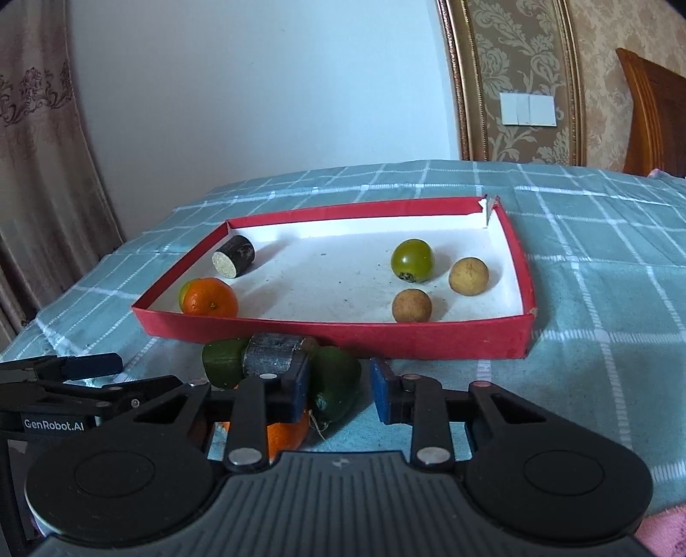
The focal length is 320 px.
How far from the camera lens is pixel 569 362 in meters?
0.156

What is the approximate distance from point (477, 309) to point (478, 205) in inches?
5.59

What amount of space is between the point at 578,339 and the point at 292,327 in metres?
0.188

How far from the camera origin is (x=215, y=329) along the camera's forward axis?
21.7 centimetres

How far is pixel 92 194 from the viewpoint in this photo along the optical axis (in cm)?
89.6

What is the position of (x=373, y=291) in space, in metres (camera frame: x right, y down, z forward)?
(0.027, 0.005, 0.258)

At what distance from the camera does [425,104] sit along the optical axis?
0.764m

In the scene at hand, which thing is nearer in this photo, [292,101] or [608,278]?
[608,278]

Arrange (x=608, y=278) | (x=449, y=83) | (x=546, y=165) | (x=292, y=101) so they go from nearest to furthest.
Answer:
(x=608, y=278), (x=546, y=165), (x=449, y=83), (x=292, y=101)

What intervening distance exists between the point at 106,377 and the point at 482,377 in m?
0.294

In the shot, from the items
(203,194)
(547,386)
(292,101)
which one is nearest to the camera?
(547,386)

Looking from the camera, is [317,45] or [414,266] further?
[317,45]

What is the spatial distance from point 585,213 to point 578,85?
2.150ft

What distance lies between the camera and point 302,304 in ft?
0.852

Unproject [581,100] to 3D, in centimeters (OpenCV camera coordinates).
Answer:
(68.9, -52.8, 60.7)

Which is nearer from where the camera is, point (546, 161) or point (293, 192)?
point (293, 192)

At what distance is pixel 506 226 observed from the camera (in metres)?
0.248

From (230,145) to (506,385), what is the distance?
38.48 inches

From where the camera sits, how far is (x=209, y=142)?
0.882 metres

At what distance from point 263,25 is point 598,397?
1.032 metres

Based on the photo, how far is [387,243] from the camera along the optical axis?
320mm

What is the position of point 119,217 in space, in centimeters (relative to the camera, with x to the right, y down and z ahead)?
(-86.5, -26.6, 102.1)

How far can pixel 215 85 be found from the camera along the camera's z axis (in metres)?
0.777
